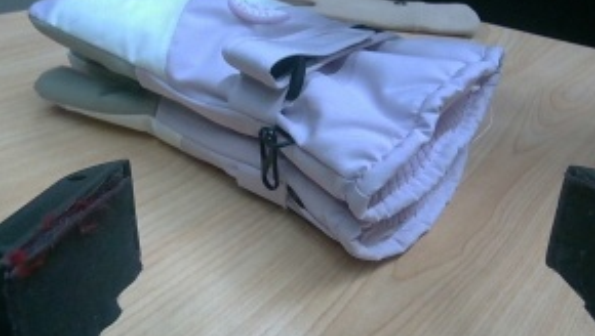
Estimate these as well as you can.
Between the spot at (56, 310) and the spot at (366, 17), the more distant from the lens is the spot at (366, 17).
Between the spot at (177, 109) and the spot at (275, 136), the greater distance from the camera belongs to the spot at (177, 109).
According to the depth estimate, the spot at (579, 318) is 16cm from the camera.
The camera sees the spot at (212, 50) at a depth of 19cm.
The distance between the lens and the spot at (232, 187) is 22cm.
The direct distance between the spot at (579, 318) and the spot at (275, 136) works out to 13cm.
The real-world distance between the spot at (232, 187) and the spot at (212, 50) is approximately 6cm.
